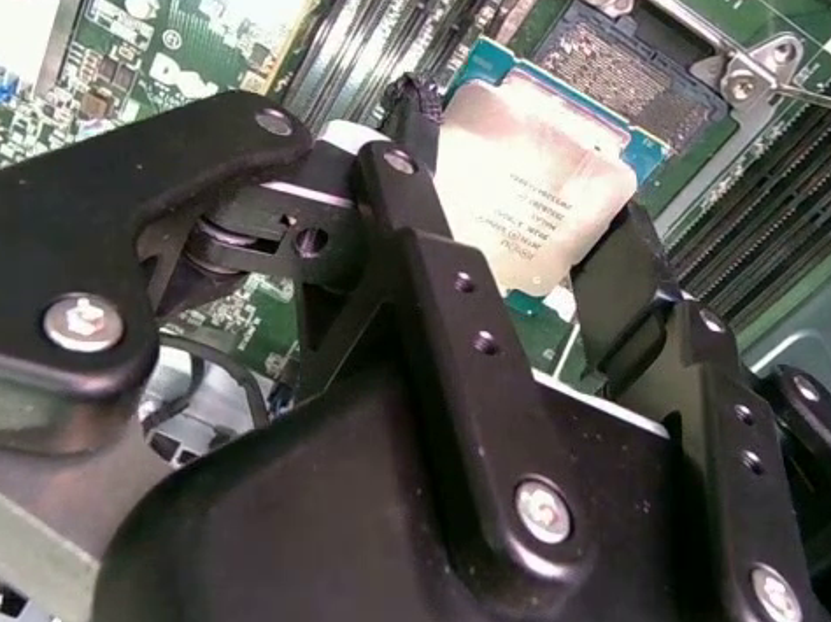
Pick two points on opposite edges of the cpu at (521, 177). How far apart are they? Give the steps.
Real span ≈ 4.3 cm
Edge pixels: (441, 124), (603, 232)
Span in pixels = √((603 - 441)² + (232 - 124)²) = 195 px
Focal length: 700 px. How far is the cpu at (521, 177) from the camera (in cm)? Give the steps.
Distance = focal length · real span / span in pixels = 700 · 4.3 / 195 = 15.4 cm
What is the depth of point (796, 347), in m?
0.21
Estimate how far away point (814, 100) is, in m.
0.17
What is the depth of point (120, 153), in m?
0.08
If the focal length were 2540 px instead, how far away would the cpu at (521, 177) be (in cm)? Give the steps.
Distance = focal length · real span / span in pixels = 2540 · 4.3 / 195 = 56.0 cm
